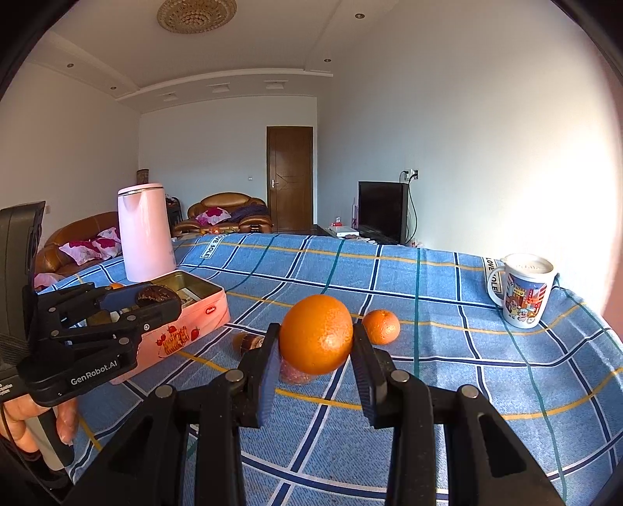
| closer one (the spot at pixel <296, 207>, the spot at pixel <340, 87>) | the spot at pixel <340, 87> |
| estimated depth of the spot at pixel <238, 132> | 374cm |
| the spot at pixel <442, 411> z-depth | 6cm |
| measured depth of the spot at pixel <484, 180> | 97cm |
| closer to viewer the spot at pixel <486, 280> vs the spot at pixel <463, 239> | the spot at pixel <486, 280> |
